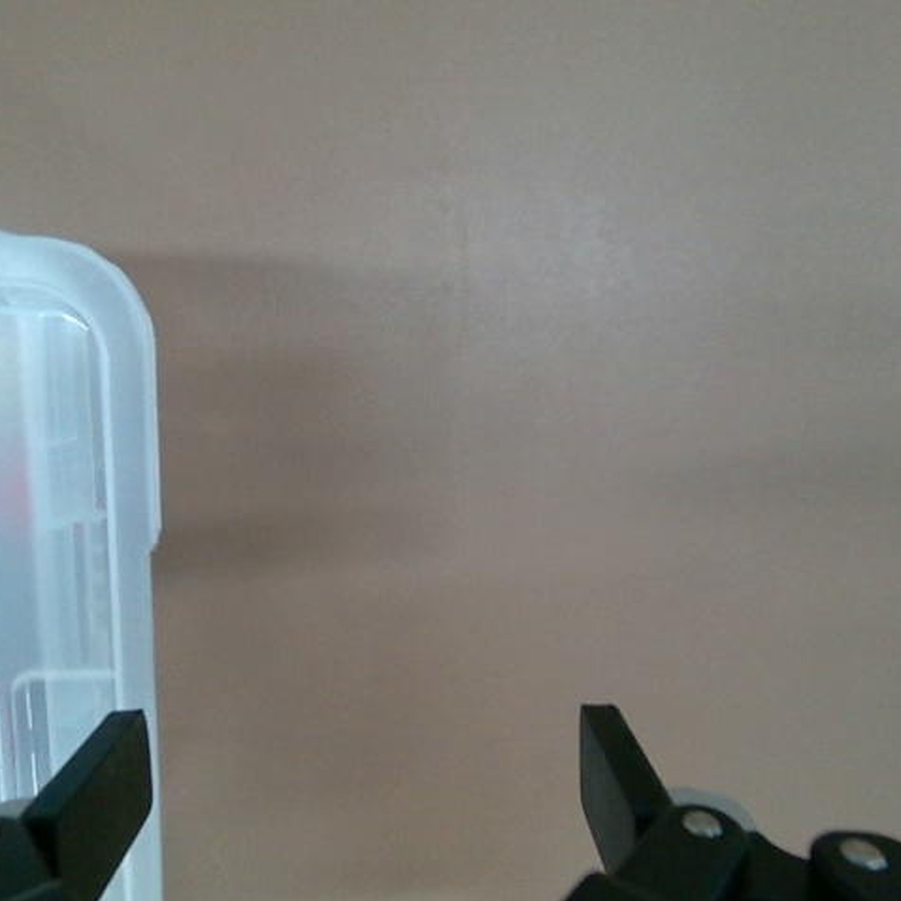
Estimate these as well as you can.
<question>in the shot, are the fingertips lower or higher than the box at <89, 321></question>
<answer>lower</answer>
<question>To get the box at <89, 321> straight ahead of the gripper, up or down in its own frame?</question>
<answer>up</answer>
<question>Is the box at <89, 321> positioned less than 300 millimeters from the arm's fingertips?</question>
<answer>yes</answer>
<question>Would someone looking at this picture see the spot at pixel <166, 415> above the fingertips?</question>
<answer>yes</answer>
